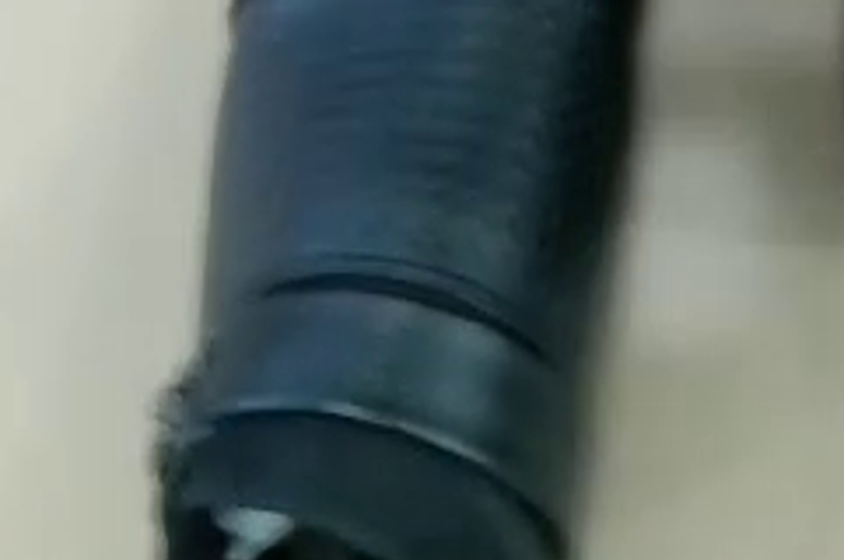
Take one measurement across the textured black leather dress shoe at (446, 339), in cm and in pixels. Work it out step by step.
Physical span ≈ 6.7 cm
Edges: (203, 304), (588, 360)
Span in pixels = sqrt((588 - 203)^2 + (360 - 304)^2) = 389 px
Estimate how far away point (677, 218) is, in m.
0.26
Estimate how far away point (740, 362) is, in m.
0.27
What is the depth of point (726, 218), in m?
0.26
